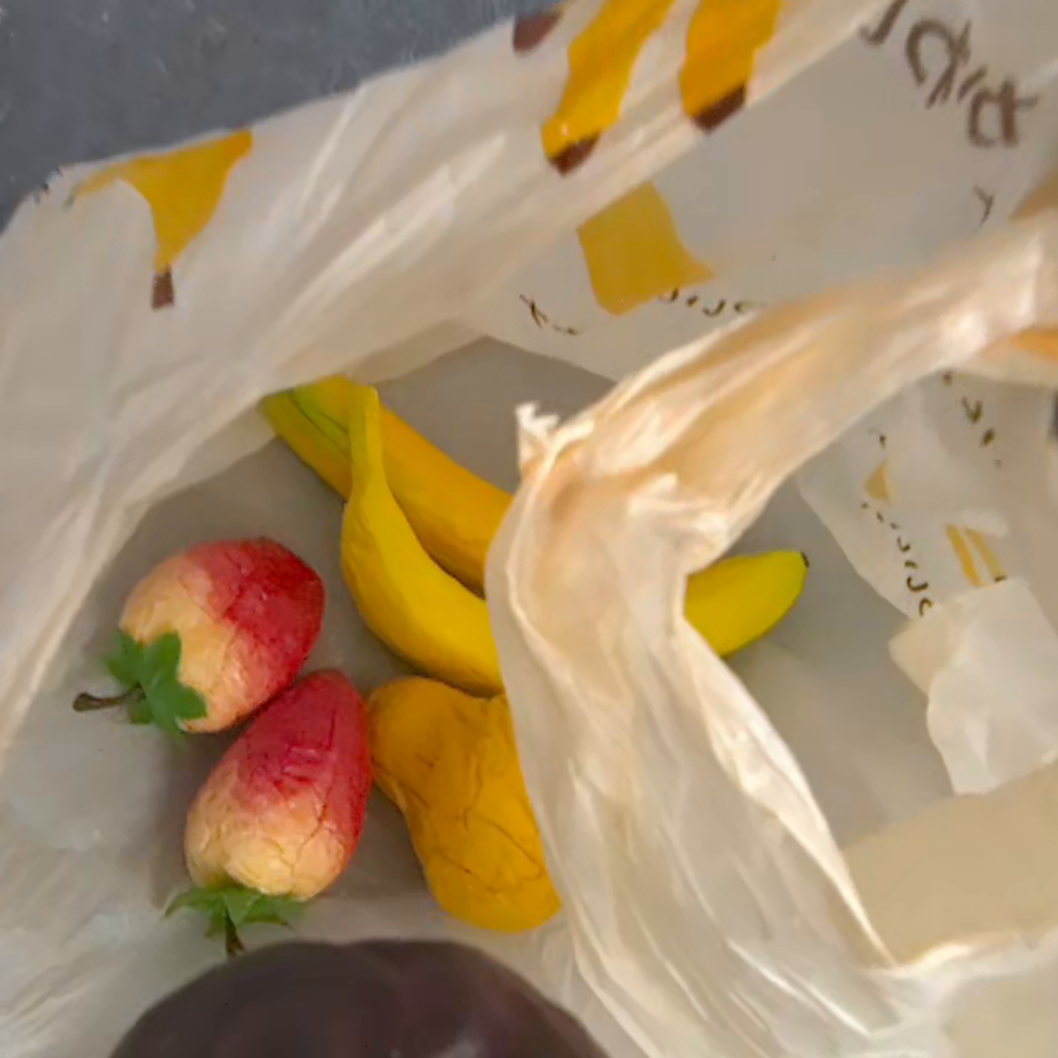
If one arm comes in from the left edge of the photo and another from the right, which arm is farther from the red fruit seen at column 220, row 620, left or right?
Right
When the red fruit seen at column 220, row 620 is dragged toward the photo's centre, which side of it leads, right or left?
Right
